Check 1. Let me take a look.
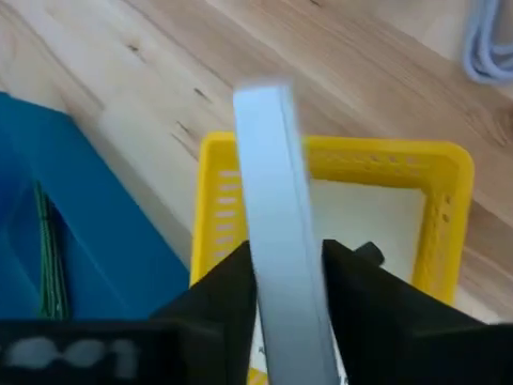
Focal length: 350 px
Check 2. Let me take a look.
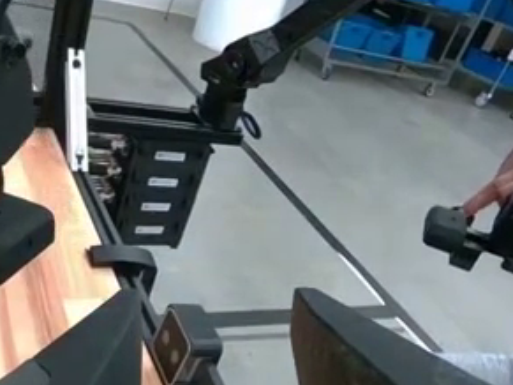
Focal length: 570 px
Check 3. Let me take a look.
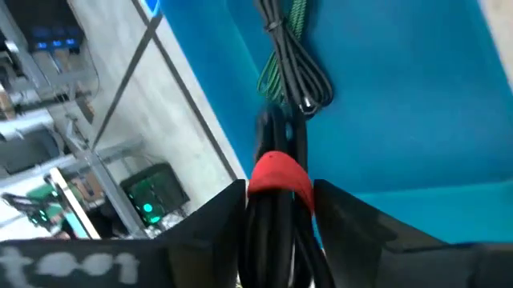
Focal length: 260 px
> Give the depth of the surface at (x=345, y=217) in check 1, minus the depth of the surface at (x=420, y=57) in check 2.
-202.4 inches
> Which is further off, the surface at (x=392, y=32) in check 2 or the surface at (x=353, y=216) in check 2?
The surface at (x=392, y=32) in check 2
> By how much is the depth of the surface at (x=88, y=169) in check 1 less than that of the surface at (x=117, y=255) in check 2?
9.7 inches
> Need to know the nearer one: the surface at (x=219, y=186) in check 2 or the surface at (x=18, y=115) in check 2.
The surface at (x=18, y=115) in check 2
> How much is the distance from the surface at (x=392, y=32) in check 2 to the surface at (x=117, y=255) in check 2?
195.8 inches
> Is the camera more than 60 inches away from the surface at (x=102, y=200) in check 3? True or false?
True
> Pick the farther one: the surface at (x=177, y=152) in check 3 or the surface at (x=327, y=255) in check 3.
The surface at (x=177, y=152) in check 3
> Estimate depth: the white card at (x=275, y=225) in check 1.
3.3 inches
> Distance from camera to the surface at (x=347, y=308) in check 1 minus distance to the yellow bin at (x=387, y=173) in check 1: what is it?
-2.7 inches
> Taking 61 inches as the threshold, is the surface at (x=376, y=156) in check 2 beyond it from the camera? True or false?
True
